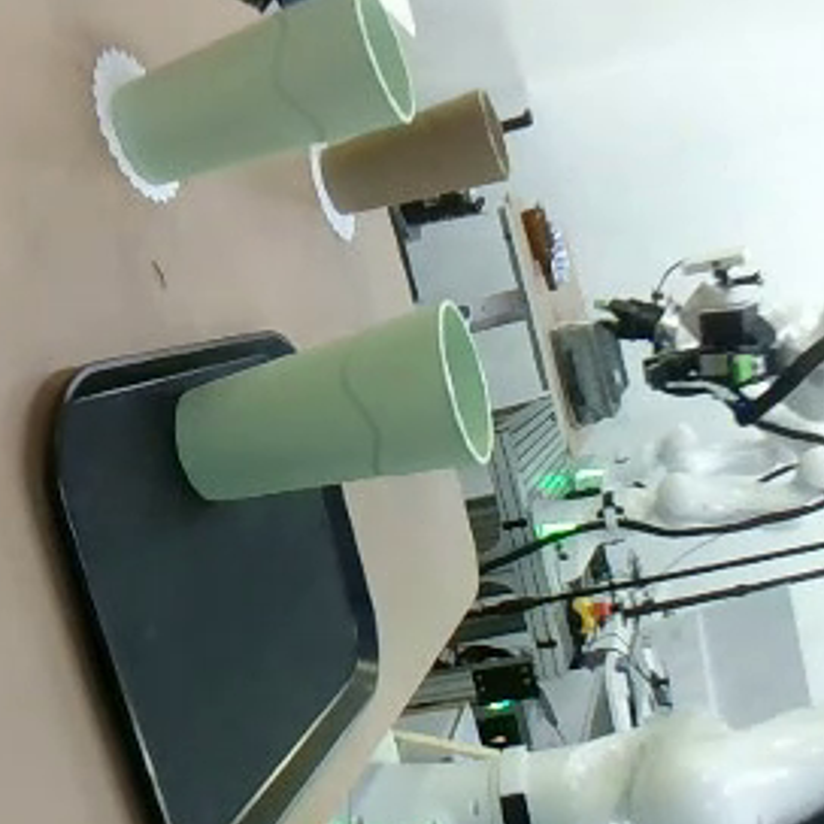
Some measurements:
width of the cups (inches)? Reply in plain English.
Width-wise, the cups comes in at 3 inches.
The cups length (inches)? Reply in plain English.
The overall length of the cups works out to 7 inches.
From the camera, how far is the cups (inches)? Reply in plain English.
The camera is separated from the cups by 22 inches.
